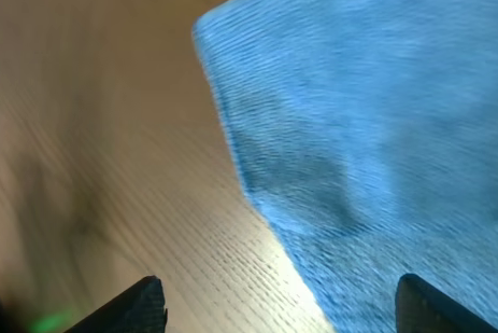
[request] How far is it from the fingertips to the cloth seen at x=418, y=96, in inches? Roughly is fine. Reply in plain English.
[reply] Distance from the fingertips to the cloth seen at x=418, y=96: 4 inches.
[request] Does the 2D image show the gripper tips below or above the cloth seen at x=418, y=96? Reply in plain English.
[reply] In the 2D image, the gripper tips are below the cloth seen at x=418, y=96.
